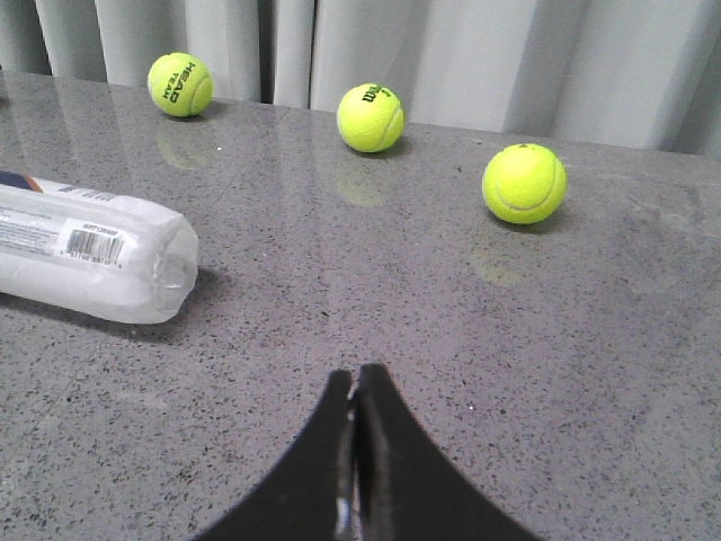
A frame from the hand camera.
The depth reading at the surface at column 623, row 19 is fifty-nine centimetres.
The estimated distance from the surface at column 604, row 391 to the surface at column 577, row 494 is eight centimetres.
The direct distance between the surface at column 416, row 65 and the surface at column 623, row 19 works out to twenty-two centimetres.
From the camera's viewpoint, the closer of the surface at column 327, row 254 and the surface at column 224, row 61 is the surface at column 327, row 254.
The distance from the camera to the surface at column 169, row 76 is fifty-eight centimetres.
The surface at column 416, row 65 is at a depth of sixty-six centimetres.
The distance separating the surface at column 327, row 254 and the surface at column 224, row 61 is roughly thirty-five centimetres.
